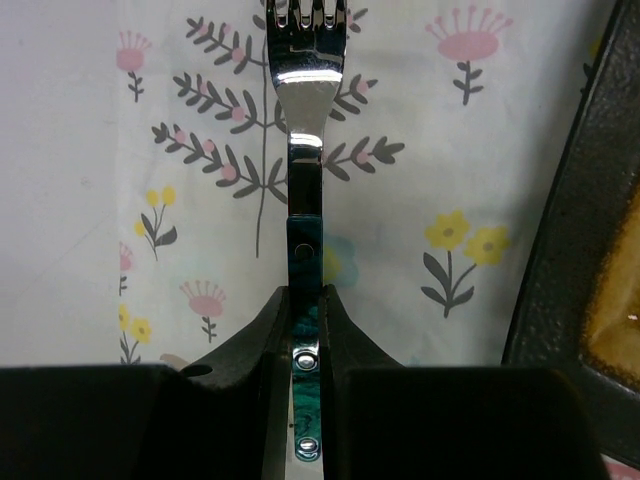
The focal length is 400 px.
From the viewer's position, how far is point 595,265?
0.381 feet

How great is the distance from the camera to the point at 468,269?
0.475 ft

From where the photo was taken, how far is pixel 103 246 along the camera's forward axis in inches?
8.04

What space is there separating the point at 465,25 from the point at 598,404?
0.424ft

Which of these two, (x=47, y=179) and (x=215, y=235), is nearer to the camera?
(x=215, y=235)

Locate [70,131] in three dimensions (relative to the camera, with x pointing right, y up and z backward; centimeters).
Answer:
(-12.8, 5.7, -19.9)

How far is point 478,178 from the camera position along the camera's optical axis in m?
0.138

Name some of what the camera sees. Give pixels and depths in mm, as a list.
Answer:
- silver fork (302, 120): 126 mm

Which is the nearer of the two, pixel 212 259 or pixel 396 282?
pixel 396 282

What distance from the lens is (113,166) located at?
19.3 centimetres

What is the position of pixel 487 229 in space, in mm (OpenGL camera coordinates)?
(59, 5, -140)

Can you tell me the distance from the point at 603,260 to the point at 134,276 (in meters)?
0.198

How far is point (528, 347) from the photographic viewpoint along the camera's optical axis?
12.5 centimetres

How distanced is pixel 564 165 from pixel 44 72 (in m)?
0.236

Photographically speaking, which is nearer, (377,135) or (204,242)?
(377,135)

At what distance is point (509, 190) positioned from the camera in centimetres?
13.5

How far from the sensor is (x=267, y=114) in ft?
0.527

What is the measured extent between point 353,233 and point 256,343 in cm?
7.7
